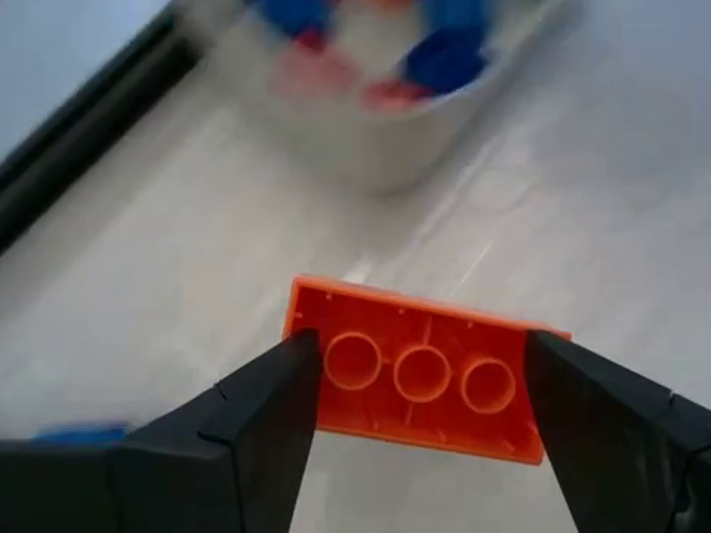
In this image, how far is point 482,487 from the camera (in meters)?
0.189

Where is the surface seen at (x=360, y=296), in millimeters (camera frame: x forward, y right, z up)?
(106, 1, -7)

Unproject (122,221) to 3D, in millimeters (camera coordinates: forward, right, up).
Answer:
(220, -106, 21)

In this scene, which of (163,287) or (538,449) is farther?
(163,287)

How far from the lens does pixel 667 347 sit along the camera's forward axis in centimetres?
20.1

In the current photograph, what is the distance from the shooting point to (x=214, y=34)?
0.736ft

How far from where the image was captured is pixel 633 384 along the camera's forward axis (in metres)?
0.075

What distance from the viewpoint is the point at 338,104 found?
0.155m

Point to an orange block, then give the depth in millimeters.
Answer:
(414, 376), 107 millimeters

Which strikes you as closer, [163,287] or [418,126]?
[418,126]

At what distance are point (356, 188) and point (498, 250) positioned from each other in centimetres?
7.0

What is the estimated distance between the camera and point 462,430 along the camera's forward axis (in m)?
0.108

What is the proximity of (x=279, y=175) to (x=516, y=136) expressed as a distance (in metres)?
0.114

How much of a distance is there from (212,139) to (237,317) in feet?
0.284

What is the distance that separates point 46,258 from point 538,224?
0.222 meters

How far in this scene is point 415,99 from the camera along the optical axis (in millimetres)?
205

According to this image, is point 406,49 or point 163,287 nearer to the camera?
point 163,287

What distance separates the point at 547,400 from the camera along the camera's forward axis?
0.301ft
